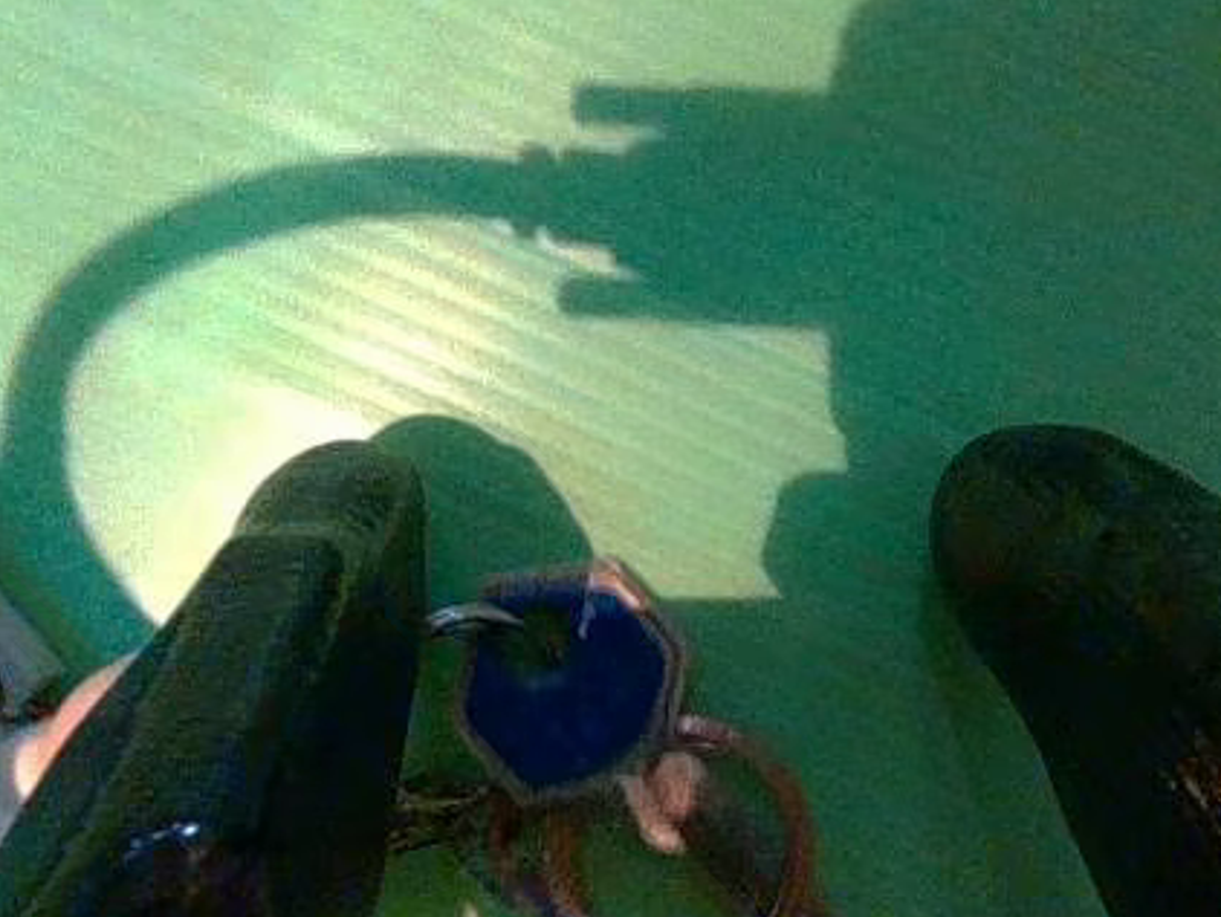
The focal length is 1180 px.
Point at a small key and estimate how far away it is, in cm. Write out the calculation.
Location: (568, 701)
Edges: (459, 702), (687, 660)
Apparent size = √((687 − 459)² + (702 − 660)²) = 232 px
True size ≈ 2.0 cm
Depth = focal length × true size ÷ apparent size = 1180 × 2.0 ÷ 232 = 10.2 cm
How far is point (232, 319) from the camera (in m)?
0.110
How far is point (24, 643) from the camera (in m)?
0.106
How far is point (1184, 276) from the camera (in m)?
0.110
